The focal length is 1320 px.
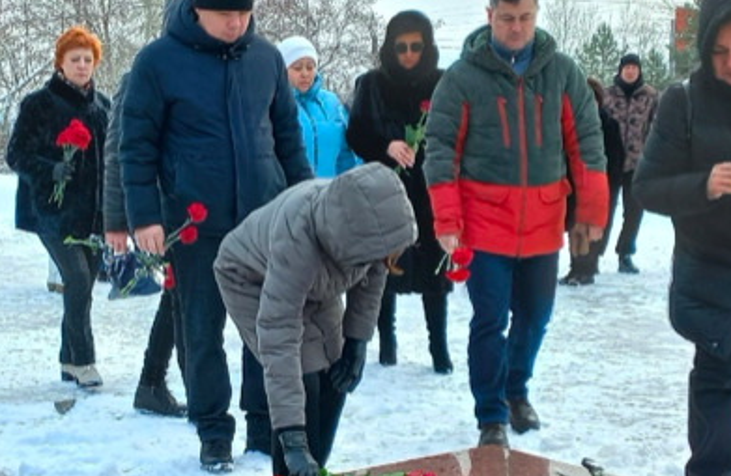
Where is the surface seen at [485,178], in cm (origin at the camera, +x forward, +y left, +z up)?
(543, -49, 24)

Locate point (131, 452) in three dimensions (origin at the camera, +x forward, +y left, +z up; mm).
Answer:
(5222, 933, -860)

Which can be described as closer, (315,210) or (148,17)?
(315,210)

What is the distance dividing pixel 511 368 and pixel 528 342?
15cm

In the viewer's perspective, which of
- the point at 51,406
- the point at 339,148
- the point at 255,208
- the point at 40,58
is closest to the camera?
the point at 255,208

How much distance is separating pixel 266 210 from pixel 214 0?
1.08m

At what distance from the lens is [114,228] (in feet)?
17.9

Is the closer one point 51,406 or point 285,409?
point 285,409

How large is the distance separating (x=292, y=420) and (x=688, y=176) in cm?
156

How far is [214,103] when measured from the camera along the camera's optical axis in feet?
16.2

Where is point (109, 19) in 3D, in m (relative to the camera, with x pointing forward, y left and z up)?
(34.24, 6.69, 5.72)

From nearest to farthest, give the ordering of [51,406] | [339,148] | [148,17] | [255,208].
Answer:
[255,208]
[51,406]
[339,148]
[148,17]

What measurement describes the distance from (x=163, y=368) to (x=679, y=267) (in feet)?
8.35

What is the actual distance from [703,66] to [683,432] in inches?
75.2

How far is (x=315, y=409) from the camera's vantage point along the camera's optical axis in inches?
165

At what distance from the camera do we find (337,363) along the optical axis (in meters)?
4.18

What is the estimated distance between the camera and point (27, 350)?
7.89m

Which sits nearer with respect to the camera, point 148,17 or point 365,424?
point 365,424

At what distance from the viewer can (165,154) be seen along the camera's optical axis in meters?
5.04

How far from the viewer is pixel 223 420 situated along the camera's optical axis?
497 cm

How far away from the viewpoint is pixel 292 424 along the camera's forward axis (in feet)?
12.1

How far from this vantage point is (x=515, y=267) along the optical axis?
5.56 m

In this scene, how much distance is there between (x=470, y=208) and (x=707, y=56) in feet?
4.50
